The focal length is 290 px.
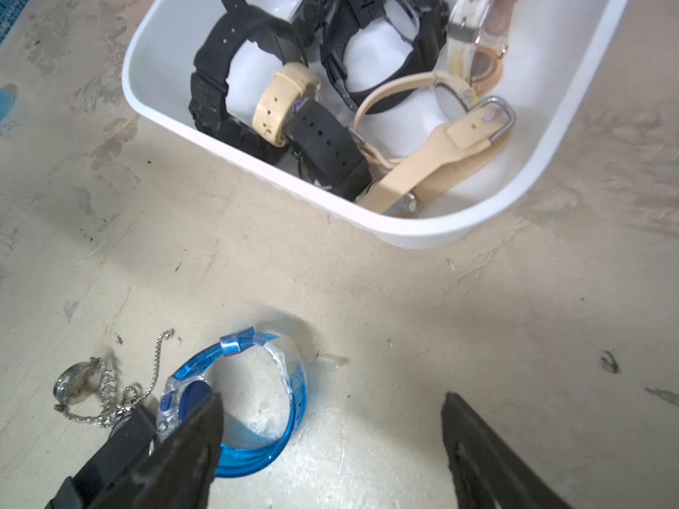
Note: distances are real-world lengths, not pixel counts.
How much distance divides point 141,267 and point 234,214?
0.087 metres

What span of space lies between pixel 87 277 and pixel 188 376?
0.154 m

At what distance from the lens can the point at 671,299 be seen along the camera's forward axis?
0.136 metres

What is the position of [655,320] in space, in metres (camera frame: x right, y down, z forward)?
(0.146, 0.029, 0.136)

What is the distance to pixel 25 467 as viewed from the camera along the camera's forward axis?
20.5cm

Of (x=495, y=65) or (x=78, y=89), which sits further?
(x=78, y=89)

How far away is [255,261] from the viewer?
19.7 centimetres

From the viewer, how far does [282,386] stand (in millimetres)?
172

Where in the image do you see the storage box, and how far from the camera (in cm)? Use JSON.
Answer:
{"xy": [415, 229], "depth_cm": 10.5}

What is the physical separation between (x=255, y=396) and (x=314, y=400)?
0.126 ft

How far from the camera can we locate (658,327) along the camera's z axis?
0.135 meters

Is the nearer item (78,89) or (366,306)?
(366,306)

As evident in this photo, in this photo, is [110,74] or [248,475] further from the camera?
[110,74]

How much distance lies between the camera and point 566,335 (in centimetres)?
14.3

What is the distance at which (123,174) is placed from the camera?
0.254 m

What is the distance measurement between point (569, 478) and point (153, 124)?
0.366m

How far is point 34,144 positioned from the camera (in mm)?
303

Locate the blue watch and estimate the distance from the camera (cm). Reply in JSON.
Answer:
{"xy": [294, 397], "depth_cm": 14.8}

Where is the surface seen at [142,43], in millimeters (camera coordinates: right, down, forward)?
(-132, -131, 186)
